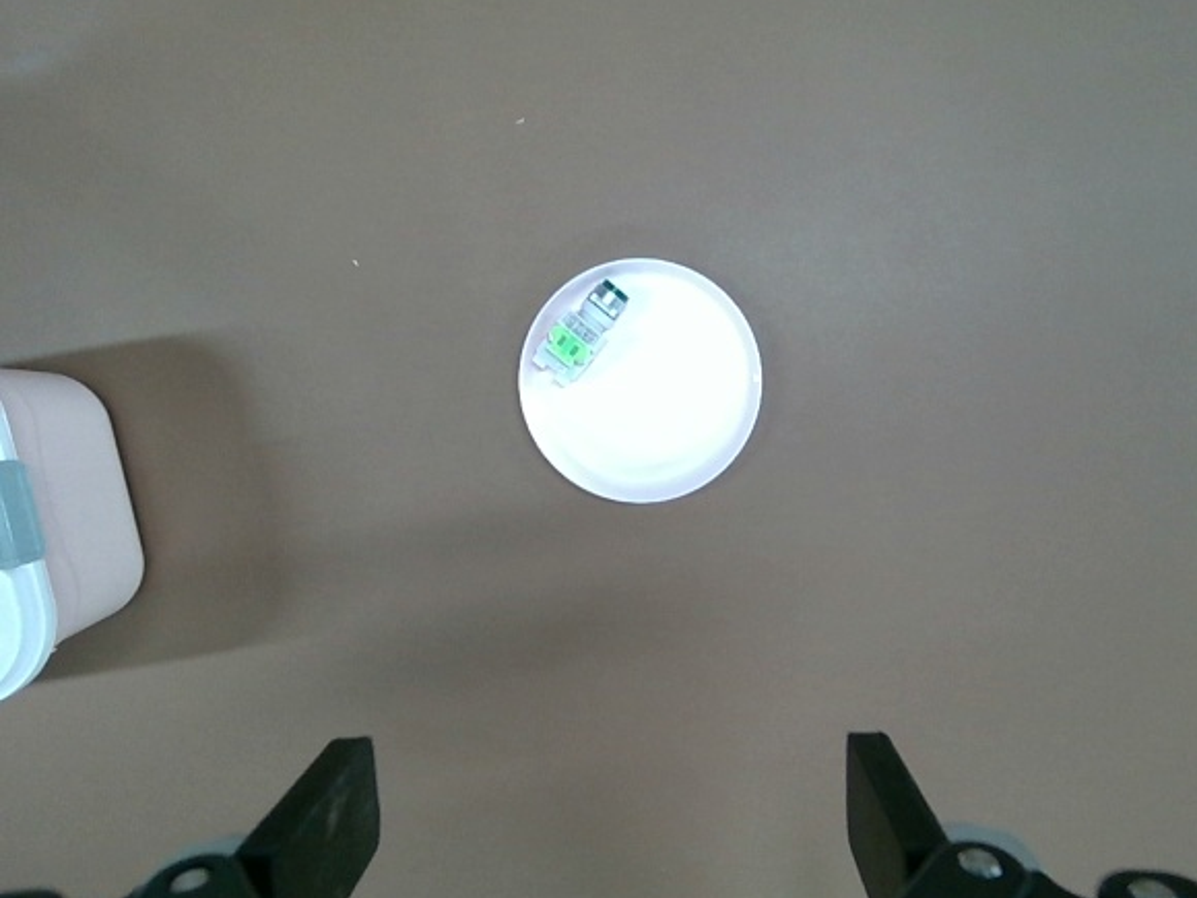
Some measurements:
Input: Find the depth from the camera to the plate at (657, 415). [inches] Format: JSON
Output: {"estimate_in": 24.5}
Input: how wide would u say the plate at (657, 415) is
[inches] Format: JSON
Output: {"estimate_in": 7.3}
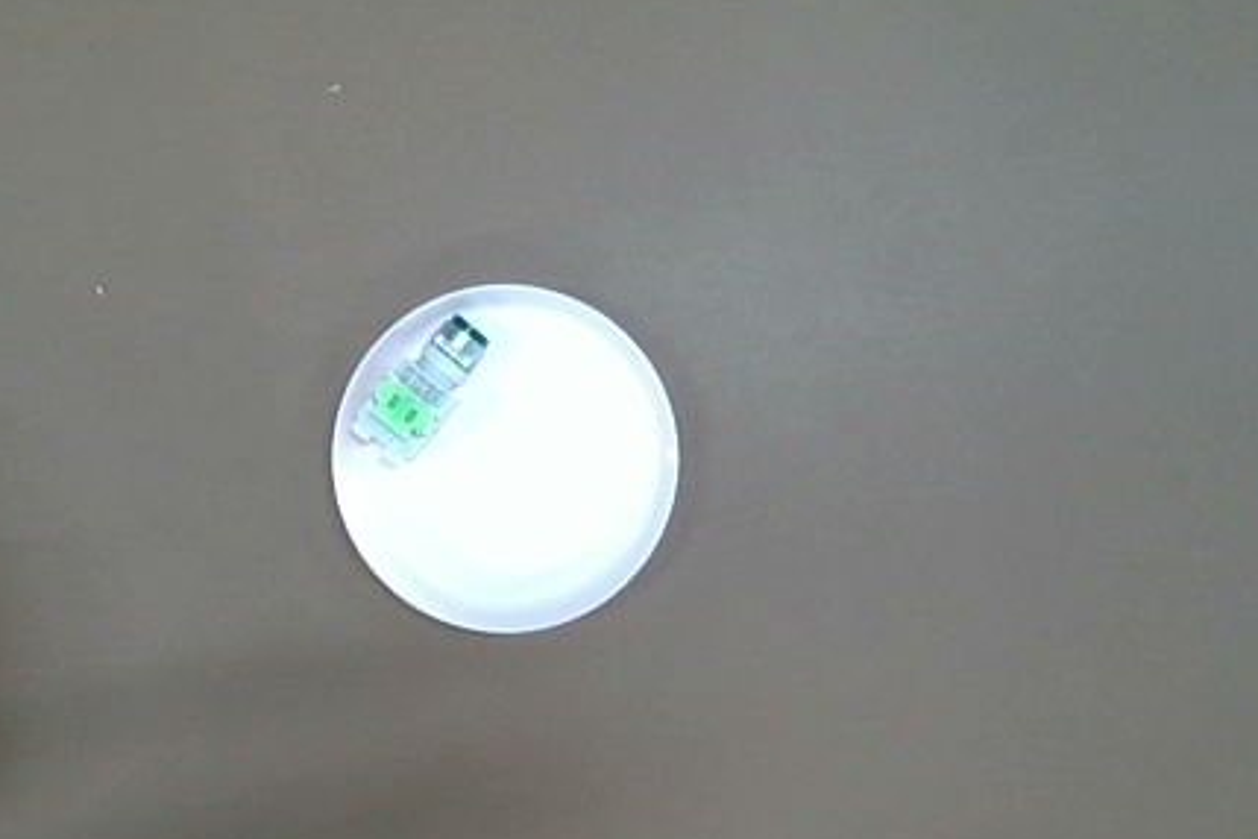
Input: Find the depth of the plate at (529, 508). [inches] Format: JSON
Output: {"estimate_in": 24.4}
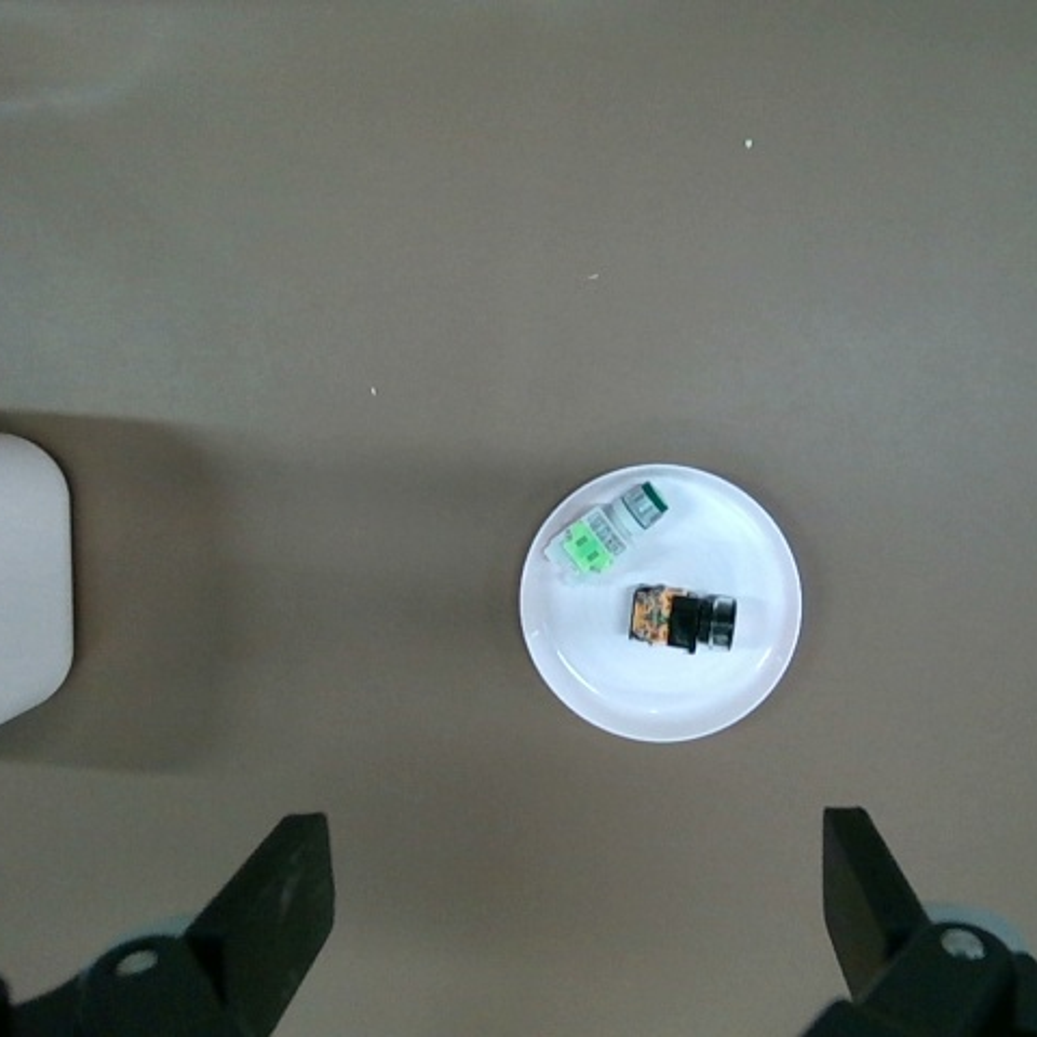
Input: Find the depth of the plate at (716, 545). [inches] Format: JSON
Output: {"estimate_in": 21.8}
